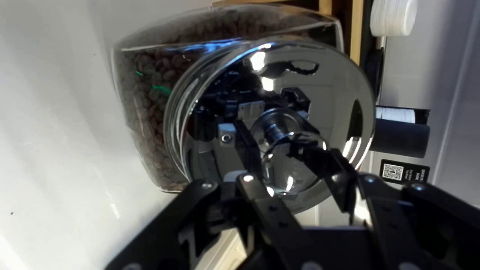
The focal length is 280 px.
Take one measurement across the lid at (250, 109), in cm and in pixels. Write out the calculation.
Real size ≈ 14.5 cm
Opposite edges: (176, 86), (368, 146)
Apparent size = √((368 − 176)² + (146 − 86)²) = 201 px
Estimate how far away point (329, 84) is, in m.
0.182
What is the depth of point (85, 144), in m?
0.249
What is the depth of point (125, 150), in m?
0.288
